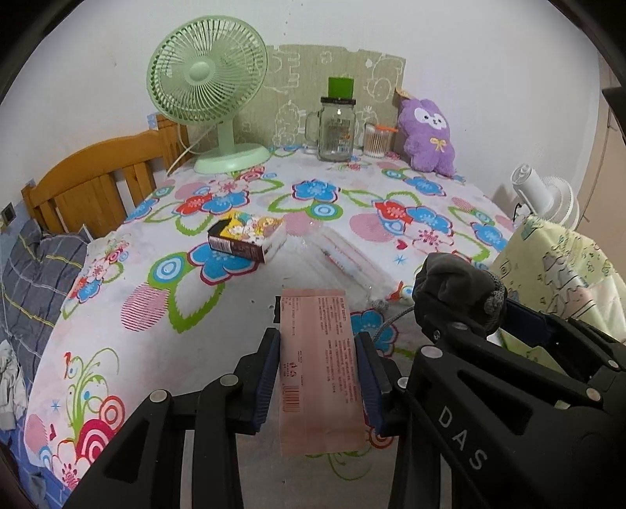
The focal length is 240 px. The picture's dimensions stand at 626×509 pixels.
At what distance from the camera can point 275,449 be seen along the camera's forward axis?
116 millimetres

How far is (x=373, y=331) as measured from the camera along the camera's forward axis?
0.18 m

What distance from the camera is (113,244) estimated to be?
9.96 inches

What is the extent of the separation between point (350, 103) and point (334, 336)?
1.479 feet

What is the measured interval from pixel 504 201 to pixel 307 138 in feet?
2.50

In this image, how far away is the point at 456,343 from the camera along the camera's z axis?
0.240 feet

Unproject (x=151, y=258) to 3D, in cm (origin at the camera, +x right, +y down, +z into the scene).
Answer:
(-19.1, -1.8, 23.3)

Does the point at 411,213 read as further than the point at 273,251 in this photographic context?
Yes

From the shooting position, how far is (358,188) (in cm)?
37.1

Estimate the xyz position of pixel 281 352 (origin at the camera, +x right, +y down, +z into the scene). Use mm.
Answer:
(-17, 38, 113)

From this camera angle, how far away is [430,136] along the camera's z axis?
0.44 meters

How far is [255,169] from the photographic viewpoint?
426 millimetres

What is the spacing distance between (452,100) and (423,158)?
0.27 metres

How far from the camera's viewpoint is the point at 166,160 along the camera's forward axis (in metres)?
0.50

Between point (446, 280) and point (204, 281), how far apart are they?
20.1 cm

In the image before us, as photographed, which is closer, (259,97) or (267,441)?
(267,441)

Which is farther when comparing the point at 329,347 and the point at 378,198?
the point at 378,198
